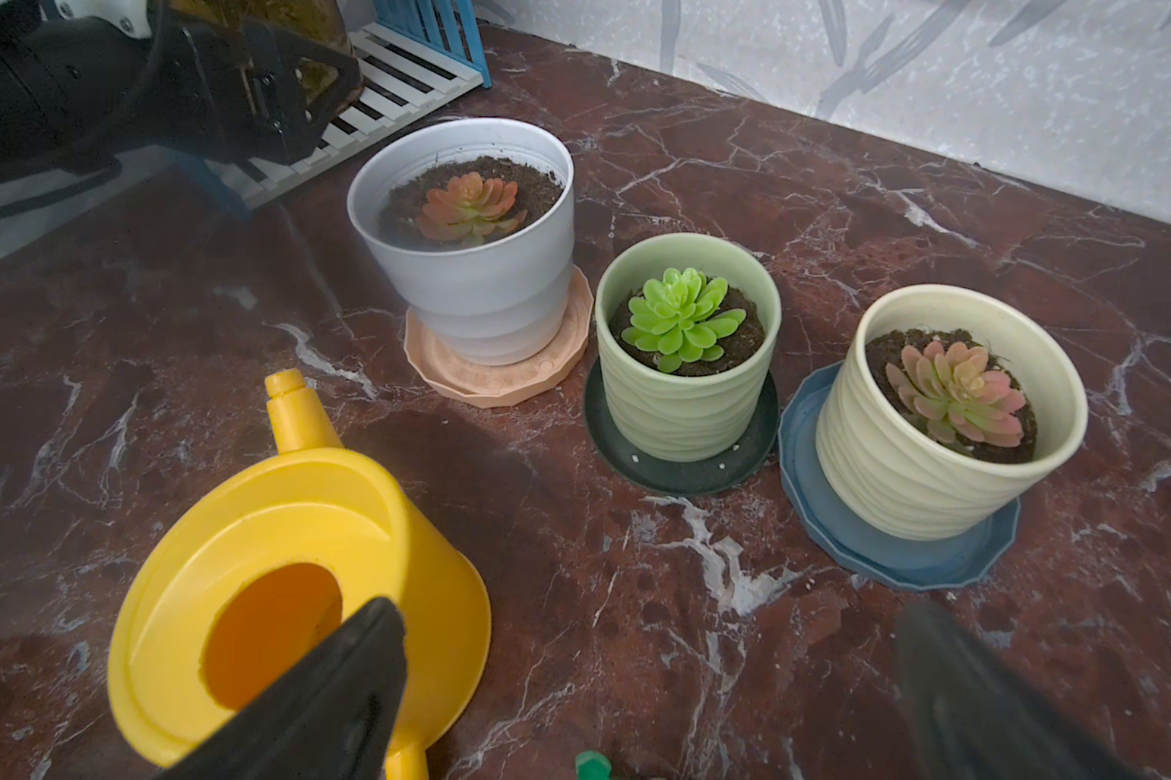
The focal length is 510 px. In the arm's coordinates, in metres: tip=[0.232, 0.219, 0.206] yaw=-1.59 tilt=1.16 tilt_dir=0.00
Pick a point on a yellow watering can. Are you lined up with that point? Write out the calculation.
Yellow watering can: pixel (291, 578)
Where the gripper would land if lowered straight down: (668, 724)
Error right in the image ≈ -0.135 m
Error up in the image ≈ 0.031 m
Image right, in the arm's axes = (cos(yaw), sin(yaw)) = (cos(-1.59), sin(-1.59)) = (-0.019, -1.000)
Image up, in the arm's axes = (-sin(yaw), cos(yaw)) = (1.000, -0.019)
Move = error right × image right + error up × image up = -0.135 × (-0.019, -1.000) + 0.031 × (1.000, -0.019) = (0.034, 0.134) m
New position = tip + move = (0.232, 0.219) + (0.034, 0.134) = (0.266, 0.353) m
Distance to move = √(0.034² + 0.134²) = 0.138 m
Lined up (within 0.02 m)? 0.138 ≥ 0.02, so no
